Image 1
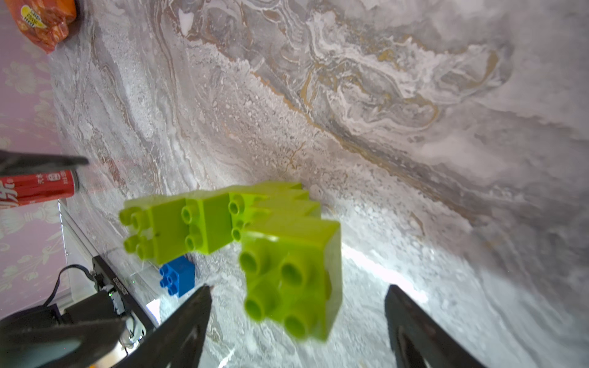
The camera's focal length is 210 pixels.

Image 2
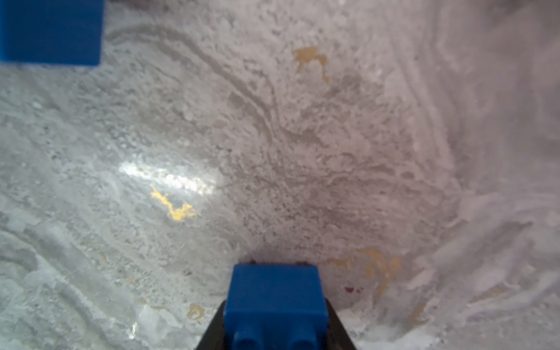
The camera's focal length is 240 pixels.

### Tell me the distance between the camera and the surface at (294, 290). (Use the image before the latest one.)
Close to 63 mm.

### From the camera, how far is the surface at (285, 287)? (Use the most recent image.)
Close to 78 mm.

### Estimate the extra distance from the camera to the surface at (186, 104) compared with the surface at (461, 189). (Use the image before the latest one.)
94 mm, approximately.

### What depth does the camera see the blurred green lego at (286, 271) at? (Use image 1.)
62 mm from the camera.

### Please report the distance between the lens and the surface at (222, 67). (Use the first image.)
Somewhere near 167 mm.

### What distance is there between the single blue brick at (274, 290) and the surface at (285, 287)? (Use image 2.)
It's about 4 mm.

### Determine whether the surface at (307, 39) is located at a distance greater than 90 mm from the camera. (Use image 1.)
yes

